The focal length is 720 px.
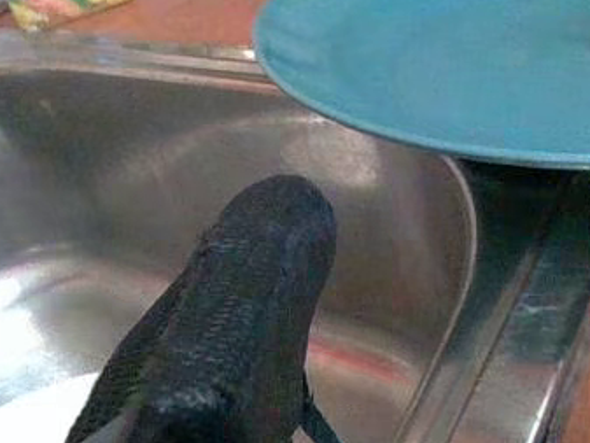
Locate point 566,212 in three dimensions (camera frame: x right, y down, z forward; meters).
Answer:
(0.078, -0.002, 0.197)

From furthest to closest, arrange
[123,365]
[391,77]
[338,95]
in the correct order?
[391,77] > [338,95] > [123,365]

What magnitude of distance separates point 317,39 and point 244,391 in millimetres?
209

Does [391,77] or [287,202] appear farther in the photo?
[391,77]

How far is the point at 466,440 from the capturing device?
0.15 meters

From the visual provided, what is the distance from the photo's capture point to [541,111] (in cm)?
22.8

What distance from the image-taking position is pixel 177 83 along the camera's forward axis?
34.3cm

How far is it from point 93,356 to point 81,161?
109mm

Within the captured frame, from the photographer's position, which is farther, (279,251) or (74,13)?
(74,13)

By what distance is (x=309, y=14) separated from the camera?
0.27 metres

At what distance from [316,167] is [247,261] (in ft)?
0.78

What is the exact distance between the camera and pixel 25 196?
1.450 ft

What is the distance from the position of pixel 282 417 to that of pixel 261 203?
2.8 centimetres

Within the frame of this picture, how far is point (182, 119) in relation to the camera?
1.165ft

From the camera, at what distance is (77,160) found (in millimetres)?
417

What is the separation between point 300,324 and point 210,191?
29.6 cm

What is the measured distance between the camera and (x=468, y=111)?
0.23 meters

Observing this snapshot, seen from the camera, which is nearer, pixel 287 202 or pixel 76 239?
pixel 287 202

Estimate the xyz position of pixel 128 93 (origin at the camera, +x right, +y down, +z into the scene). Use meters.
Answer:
(-0.083, -0.064, 0.367)

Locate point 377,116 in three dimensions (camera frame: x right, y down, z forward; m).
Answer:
(0.025, -0.032, 0.215)

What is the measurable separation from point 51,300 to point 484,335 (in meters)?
0.34

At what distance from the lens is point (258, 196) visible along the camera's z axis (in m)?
0.10

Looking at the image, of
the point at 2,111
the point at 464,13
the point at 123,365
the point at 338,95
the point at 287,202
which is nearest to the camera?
the point at 123,365
